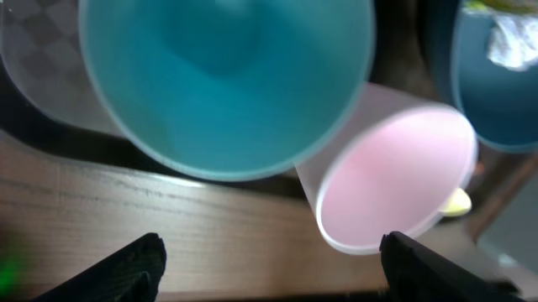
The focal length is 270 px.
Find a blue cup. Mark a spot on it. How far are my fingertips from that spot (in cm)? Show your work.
Where the fingertips would meet: pixel (268, 247), depth ≈ 9.5 cm
Blue cup: pixel (229, 76), depth ≈ 14.7 cm
Ahead = object depth - fingertip depth = 14.7 - 9.5 = 5.2 cm
Right of the fingertips ≈ -2.2 cm
Down from the fingertips ≈ -7.4 cm
Distance = √(ahead² + right² + down²) = √(5.2² + (-2.2)² + (-7.4)²) = 9.3 cm
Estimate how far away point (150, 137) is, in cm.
7.8
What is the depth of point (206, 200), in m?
0.20
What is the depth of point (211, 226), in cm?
21.8
